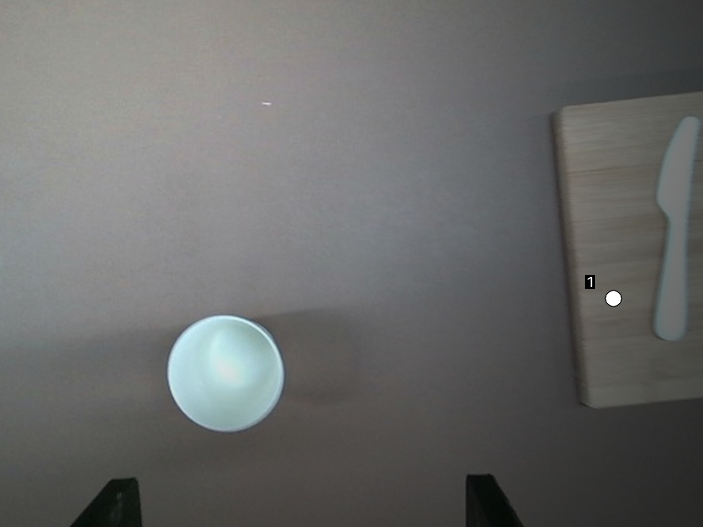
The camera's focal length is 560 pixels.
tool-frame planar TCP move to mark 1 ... Right by 229 millimeters, up by 17 millimeters
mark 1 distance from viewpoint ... 433 millimeters
